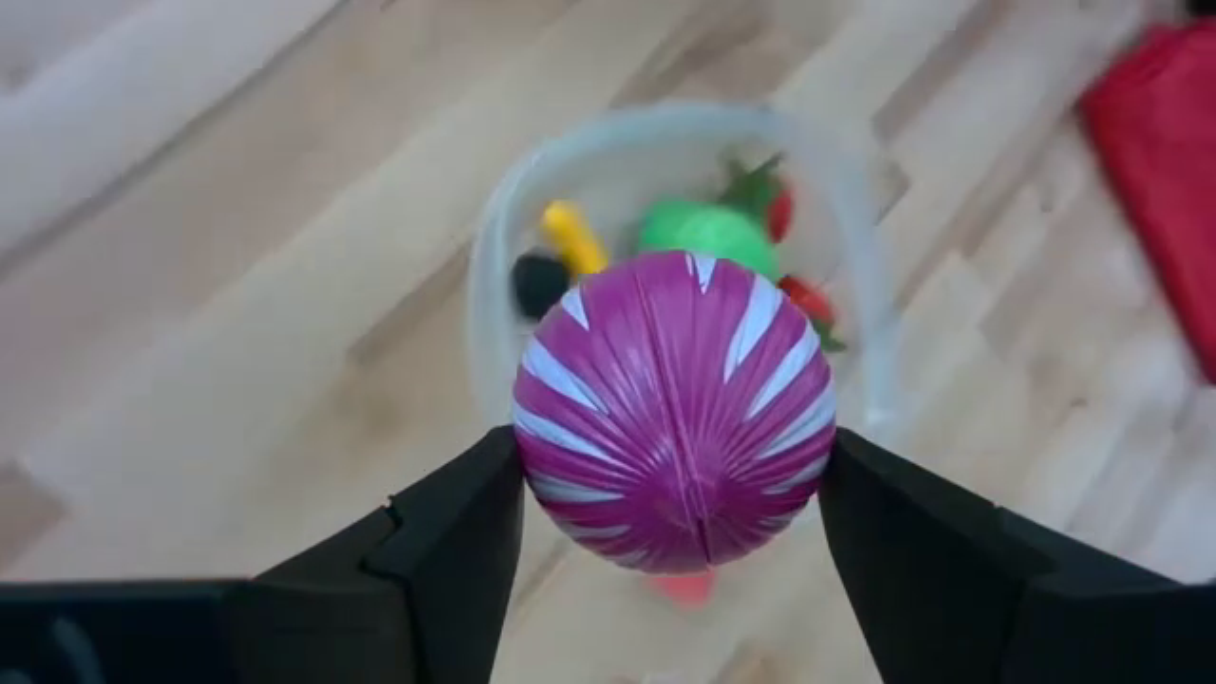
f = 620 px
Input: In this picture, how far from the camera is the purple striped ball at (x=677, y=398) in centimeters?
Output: About 9.5 centimetres.
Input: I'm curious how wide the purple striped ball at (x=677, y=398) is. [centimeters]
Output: About 5.3 centimetres.
